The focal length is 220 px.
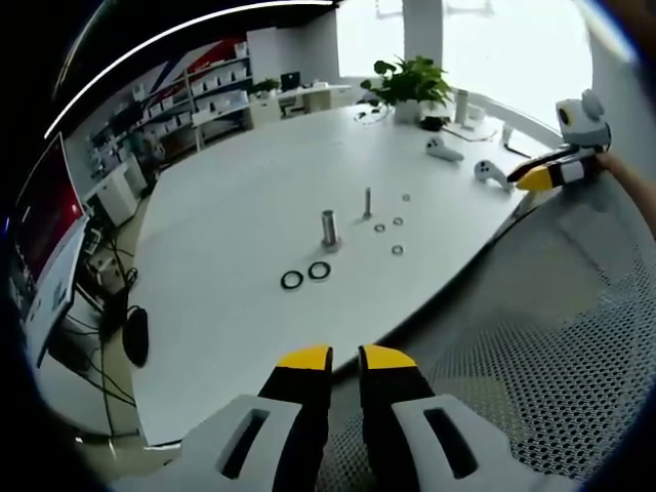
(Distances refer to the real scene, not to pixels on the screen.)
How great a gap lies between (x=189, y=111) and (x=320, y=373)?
577.6 centimetres

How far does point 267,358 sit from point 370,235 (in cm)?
25.8

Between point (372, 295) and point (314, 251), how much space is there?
12.4cm

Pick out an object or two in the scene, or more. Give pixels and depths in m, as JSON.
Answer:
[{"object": "thick threaded stud", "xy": [329, 227], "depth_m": 0.329}, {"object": "white table", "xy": [246, 205], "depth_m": 0.476}, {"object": "thinner stud", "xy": [368, 202], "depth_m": 0.386}, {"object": "potted plant", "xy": [410, 82], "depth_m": 0.703}]

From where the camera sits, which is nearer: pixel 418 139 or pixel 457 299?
pixel 457 299

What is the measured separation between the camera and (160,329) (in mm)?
261

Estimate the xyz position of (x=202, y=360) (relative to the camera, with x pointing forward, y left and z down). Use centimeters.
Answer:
(23.4, 19.5, 15.8)

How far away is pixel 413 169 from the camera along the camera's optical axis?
1.784 ft

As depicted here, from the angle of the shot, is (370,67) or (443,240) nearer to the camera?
(443,240)

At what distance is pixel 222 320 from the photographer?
0.279 m

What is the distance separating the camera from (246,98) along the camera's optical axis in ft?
8.205

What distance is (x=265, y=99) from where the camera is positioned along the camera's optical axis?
239.9 centimetres

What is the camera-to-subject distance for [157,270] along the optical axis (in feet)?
1.165

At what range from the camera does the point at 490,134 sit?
87.1cm

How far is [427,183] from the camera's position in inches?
19.28

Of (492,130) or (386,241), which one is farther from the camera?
(492,130)

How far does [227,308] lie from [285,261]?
0.122 m

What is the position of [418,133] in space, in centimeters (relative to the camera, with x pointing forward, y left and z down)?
(78.0, -33.4, -48.6)
